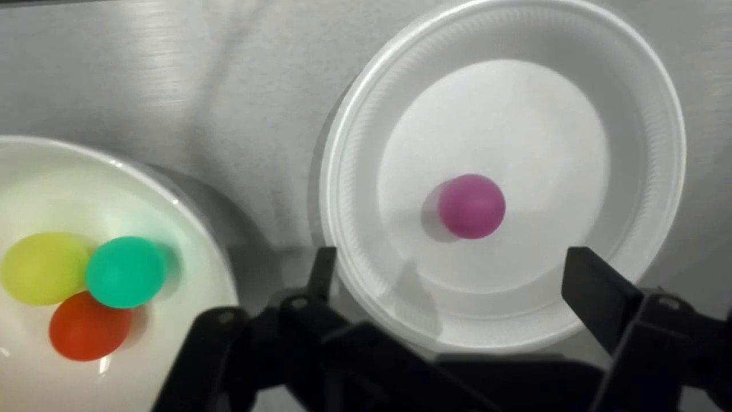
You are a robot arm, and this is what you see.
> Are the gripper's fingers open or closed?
The gripper's fingers are open, with a wide gap between them.
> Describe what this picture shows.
A black gripper is above a white dish holding one pink ball, with another white dish holding yellow, green and red balls to the left.
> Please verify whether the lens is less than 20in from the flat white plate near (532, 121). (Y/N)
Y.
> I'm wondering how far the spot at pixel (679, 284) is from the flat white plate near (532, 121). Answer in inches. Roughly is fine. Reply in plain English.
approx 7in
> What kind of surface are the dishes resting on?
They are resting on a smooth, silvery-grey surface that looks like metal.
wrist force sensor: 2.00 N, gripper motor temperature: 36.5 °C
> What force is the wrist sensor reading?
2.00 N
